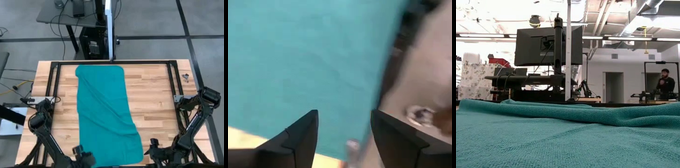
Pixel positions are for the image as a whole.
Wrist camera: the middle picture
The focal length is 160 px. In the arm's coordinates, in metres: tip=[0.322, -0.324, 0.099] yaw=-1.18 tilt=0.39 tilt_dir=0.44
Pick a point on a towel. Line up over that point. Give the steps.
Towel: pixel (271, 59)
Where the gripper would land: (341, 108)
Error right in the picture ≈ -0.090 m
Error up in the picture ≈ 0.064 m
Picture right, in the arm's axes = (cos(yaw), sin(yaw)) = (cos(-1.18), sin(-1.18)) = (0.381, -0.925)
Picture up, in the arm's axes = (-sin(yaw), cos(yaw)) = (0.925, 0.381)
Move = error right * picture right + error up * picture up = -0.090 * (0.381, -0.925) + 0.064 * (0.925, 0.381) = (0.025, 0.108) m
Goal = tip + move = (0.322, -0.324) + (0.025, 0.108) = (0.347, -0.216) m
Distance to move = sqrt(0.025^2 + 0.108^2) = 0.111 m
Already lined up (within 0.02 m)? 0.111 >= 0.02, so no
